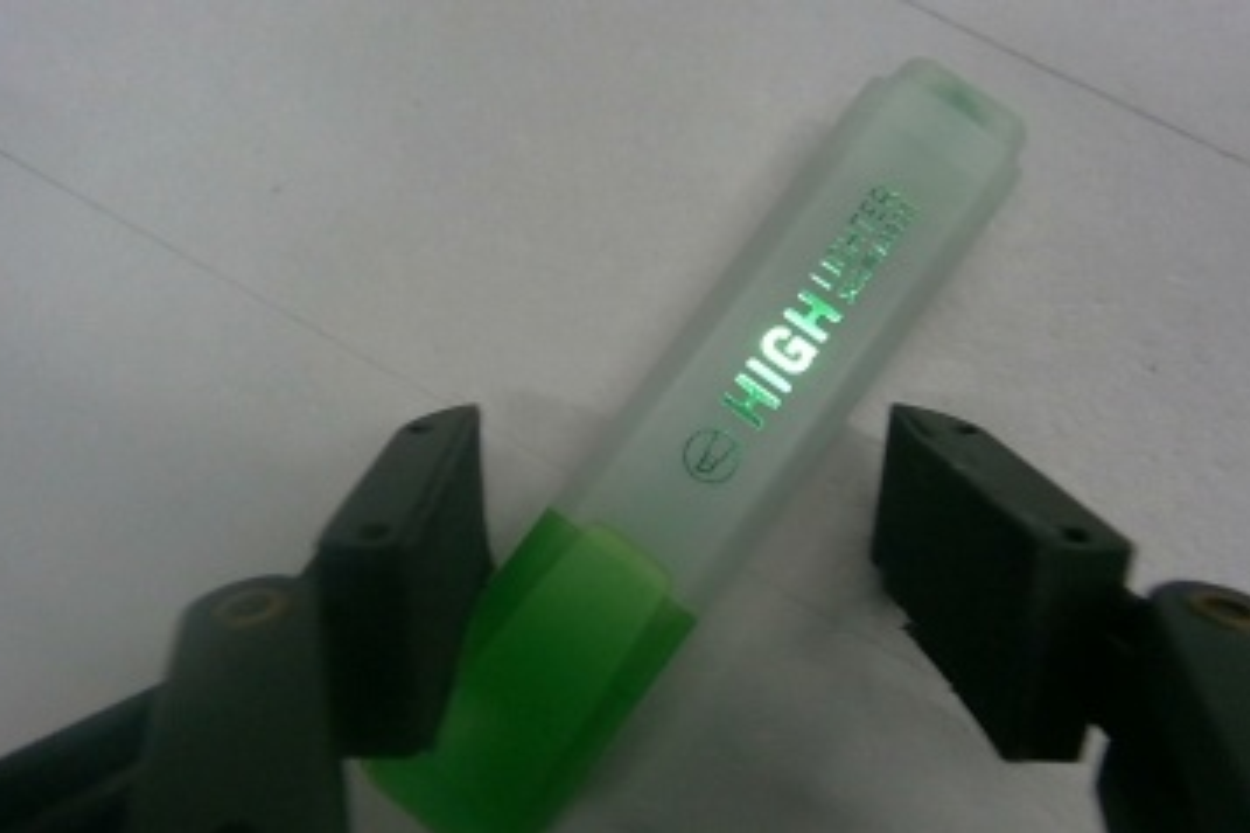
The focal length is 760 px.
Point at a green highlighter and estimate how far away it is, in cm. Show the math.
Location: (625, 561)
Edge pixels: (632, 406), (776, 511)
Apparent span = sqrt((776 - 632)^2 + (511 - 406)^2) = 178 px
Real span ≈ 2.4 cm
Distance from the camera = focal length * real span / apparent span = 760 * 2.4 / 178 = 10.2 cm
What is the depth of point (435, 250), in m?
0.115
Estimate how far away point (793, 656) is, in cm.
10.6
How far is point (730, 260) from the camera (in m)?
0.115
